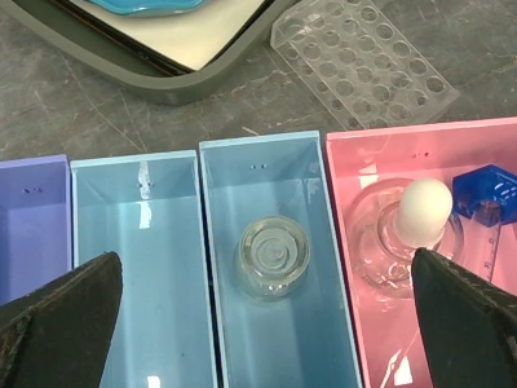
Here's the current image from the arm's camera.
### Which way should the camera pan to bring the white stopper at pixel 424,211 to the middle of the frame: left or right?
Right.

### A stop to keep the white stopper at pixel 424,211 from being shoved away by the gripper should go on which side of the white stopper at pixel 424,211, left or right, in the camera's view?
Right.

